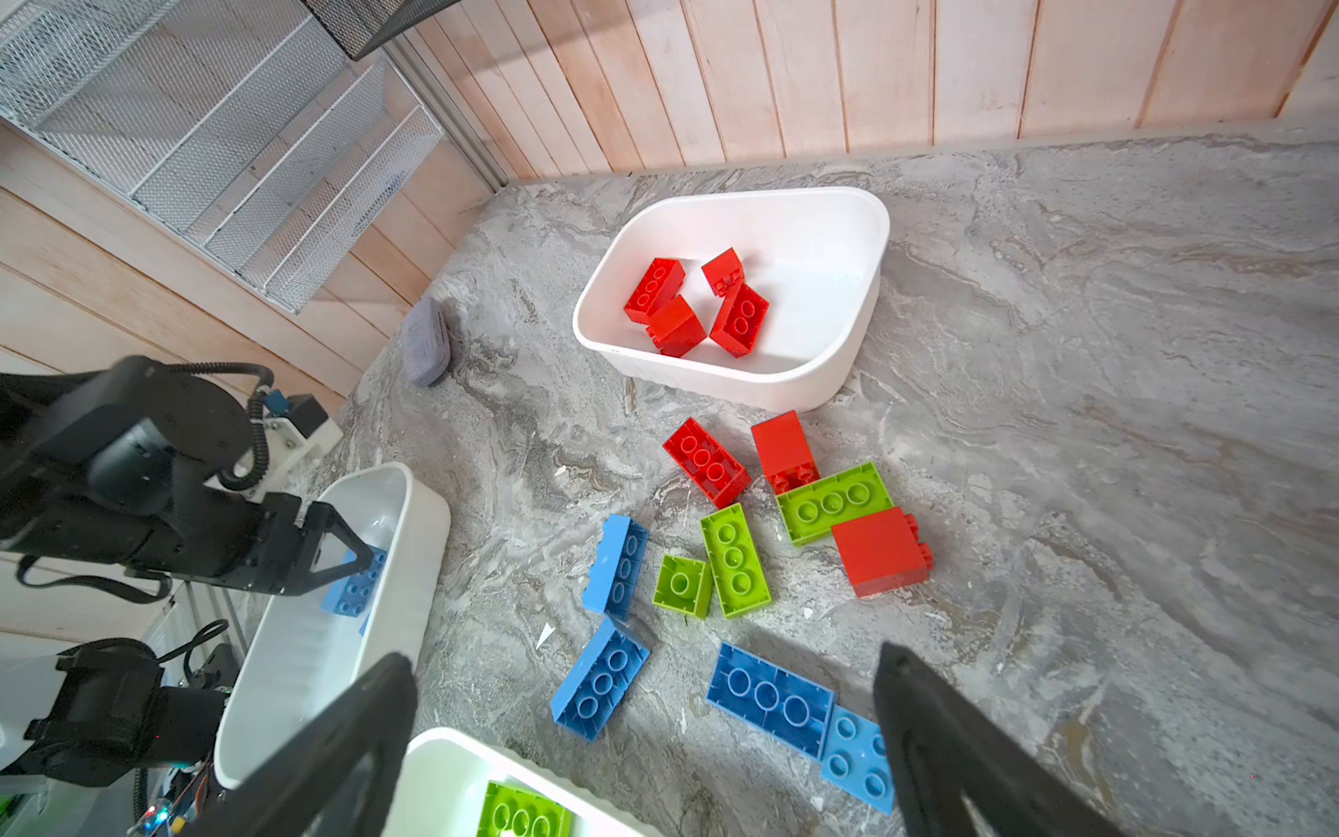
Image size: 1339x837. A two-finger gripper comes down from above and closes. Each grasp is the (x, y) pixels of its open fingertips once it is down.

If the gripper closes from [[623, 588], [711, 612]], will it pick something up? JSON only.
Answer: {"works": false, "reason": "finger_hits_object"}

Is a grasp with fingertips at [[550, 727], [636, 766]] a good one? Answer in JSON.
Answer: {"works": false, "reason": "slips"}

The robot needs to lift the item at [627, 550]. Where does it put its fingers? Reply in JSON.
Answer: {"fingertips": [[585, 613], [666, 640]]}

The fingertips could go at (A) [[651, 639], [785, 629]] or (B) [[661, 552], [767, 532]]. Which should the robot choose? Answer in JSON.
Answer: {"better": "B", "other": "slips"}

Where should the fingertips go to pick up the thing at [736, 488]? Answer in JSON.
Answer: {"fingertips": [[694, 531], [766, 526]]}

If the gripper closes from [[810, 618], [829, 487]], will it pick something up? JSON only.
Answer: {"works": false, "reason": "slips"}

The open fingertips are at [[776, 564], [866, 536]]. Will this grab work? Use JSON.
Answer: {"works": false, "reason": "finger_hits_object"}

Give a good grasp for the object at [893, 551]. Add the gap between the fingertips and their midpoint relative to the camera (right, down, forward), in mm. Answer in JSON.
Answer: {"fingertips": [[865, 511], [905, 609]], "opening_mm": 55, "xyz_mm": [143, 80, 271]}

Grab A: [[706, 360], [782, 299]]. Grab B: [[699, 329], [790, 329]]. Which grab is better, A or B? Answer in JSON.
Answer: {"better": "A", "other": "blocked"}

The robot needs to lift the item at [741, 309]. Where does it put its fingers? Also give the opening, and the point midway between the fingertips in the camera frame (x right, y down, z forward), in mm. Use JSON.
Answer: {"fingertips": [[719, 370], [764, 290]], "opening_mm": 82, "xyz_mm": [89, -65, 400]}

